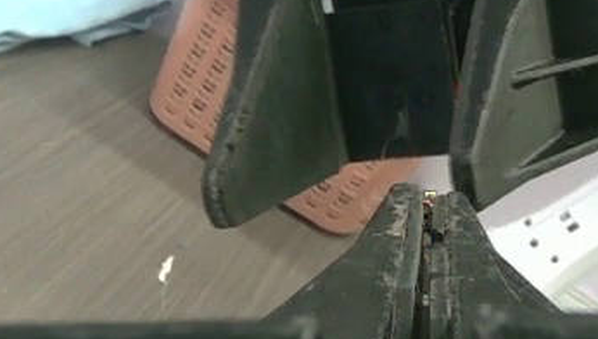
The distance from the camera to the surface at (560, 210) comes out to 508 millimetres.
Of the surface at (368, 113) and the surface at (348, 196), the one farther from the camera is the surface at (348, 196).
The surface at (21, 94) sits 671 millimetres from the camera.
The surface at (85, 47) appears at a camera distance of 764 millimetres.
The surface at (114, 172) has a depth from the camera of 654 millimetres.
The real-world distance between the surface at (85, 47) and the surface at (560, 210) is approximately 487 millimetres.
